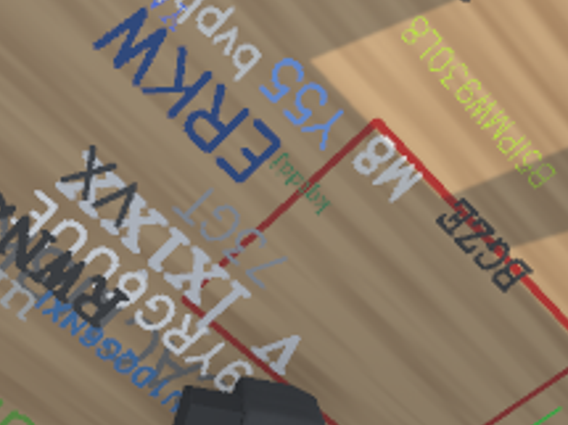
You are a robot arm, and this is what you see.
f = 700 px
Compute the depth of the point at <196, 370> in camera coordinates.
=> Estimated at 17.7 centimetres.
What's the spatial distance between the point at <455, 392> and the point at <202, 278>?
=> Close to 7.5 centimetres.
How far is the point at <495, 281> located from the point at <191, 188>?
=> About 7.7 centimetres, straight-line.
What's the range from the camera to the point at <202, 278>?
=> Approximately 16.8 centimetres.
